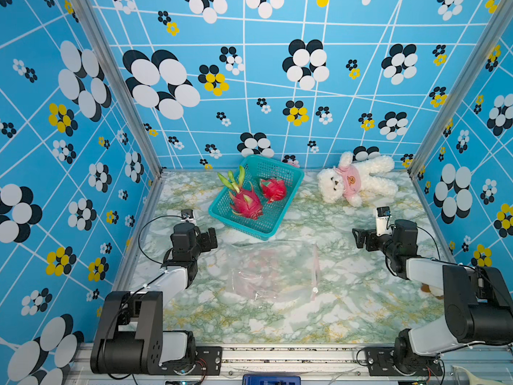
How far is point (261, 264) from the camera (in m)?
0.942
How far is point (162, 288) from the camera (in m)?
0.527
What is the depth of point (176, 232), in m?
0.700
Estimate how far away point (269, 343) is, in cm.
78.4
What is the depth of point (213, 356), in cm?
75.7
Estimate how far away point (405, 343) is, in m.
0.670
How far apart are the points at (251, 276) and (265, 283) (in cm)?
5.5
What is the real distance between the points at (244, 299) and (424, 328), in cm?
50.5
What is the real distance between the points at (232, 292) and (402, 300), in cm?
54.2
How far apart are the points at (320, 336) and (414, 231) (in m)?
0.409
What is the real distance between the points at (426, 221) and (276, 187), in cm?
60.6
